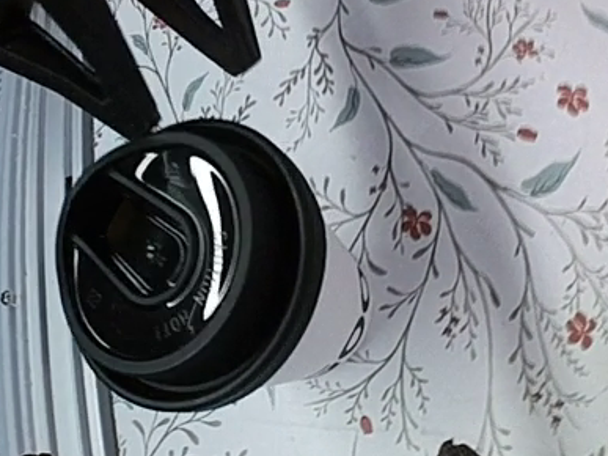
What's the difference between how far the spot at x=219, y=114 is and how far the spot at x=244, y=367 is from the camera? Give it in cm. Answer in JSON. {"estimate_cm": 17.0}
The spot at x=172, y=422 closer than 11 centimeters to the lens? Answer in JSON. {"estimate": false}
In three-dimensional space, how far apart are the spot at x=374, y=183 and the spot at x=219, y=114? Give it in cm. Answer in JSON. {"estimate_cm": 10.6}
Based on this photo, what's the distance between the spot at x=244, y=367 and the spot at x=404, y=147? Give it in cm. Answer in JSON. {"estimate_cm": 15.4}
